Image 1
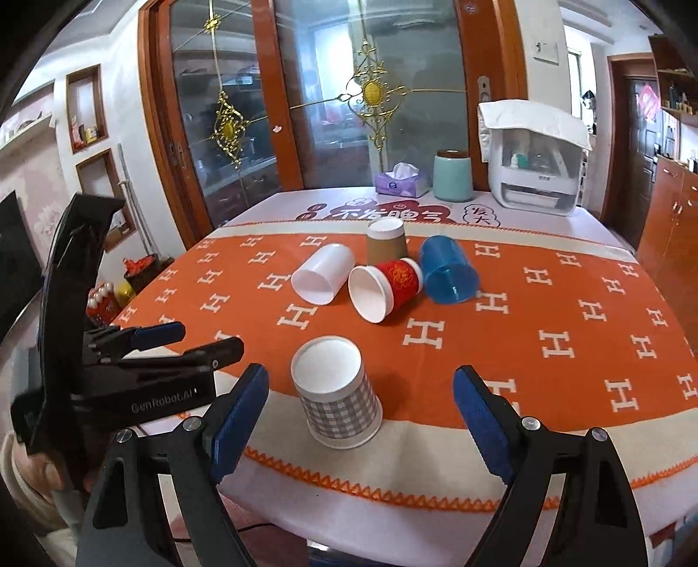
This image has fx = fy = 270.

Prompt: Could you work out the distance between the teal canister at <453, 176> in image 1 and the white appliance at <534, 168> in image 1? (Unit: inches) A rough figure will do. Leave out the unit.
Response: 9

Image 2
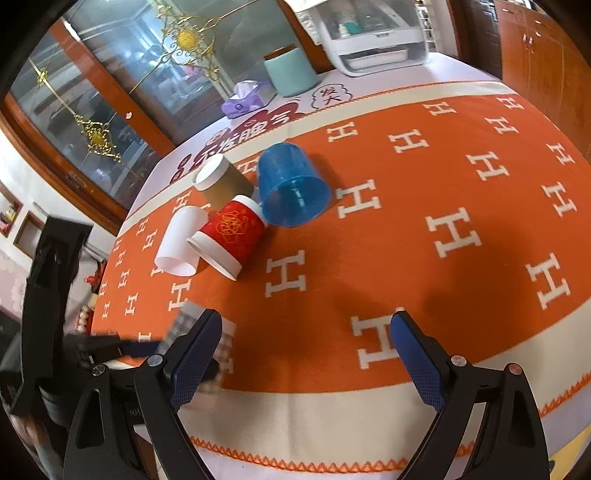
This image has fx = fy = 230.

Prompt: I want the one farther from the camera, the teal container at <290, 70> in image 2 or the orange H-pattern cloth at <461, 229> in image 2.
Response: teal container

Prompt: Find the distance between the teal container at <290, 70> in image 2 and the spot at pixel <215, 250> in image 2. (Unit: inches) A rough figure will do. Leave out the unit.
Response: 20

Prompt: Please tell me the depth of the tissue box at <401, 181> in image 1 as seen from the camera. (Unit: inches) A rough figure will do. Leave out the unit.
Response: 29

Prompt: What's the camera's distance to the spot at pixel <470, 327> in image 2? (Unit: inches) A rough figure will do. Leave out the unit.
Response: 6

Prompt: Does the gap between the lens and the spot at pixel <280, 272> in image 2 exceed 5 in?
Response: yes

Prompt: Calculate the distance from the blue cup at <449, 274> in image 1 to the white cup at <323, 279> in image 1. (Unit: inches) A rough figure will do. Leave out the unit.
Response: 7

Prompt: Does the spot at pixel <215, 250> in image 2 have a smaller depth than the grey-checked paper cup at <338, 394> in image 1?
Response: no

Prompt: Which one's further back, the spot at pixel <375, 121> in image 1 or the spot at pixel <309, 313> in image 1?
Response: spot at pixel <375, 121> in image 1

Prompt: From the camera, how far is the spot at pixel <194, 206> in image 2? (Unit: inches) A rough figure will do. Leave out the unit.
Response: 12

